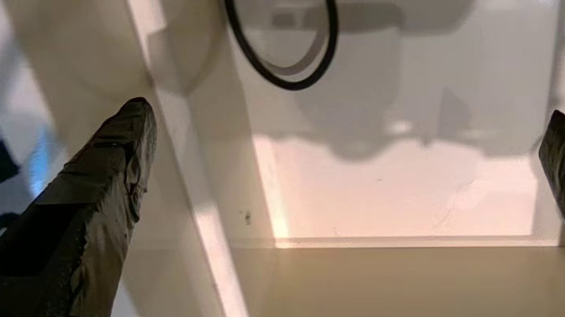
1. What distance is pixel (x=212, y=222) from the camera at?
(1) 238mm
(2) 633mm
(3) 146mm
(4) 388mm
(1) 238mm
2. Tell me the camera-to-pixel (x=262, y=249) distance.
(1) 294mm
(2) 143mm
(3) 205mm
(1) 294mm
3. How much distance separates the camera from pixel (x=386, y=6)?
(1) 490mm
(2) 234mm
(2) 234mm
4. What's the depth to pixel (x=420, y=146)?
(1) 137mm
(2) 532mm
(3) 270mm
(3) 270mm
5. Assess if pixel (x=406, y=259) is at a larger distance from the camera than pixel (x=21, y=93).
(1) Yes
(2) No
(1) Yes
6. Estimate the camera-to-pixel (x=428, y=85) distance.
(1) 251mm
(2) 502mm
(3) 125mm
(1) 251mm
